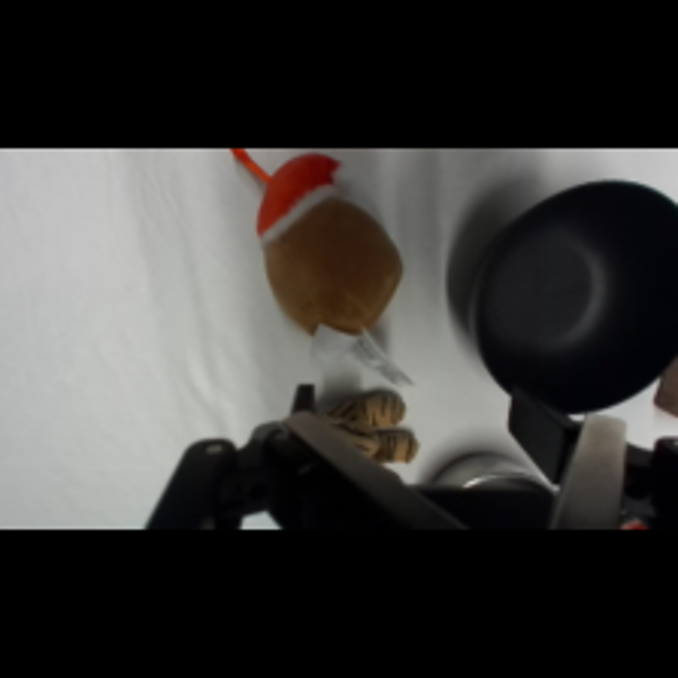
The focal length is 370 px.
Prompt: So is the potato at pixel (334, 267) further from the camera than 10cm, would you say?
A) No
B) Yes
Response: B

Prompt: So is the black bowl at pixel (585, 295) further from the camera than 20cm, would you say?
A) No
B) Yes
Response: B

Prompt: So is pixel (249, 370) further from the camera than 63cm, would you say?
A) No
B) Yes
Response: A

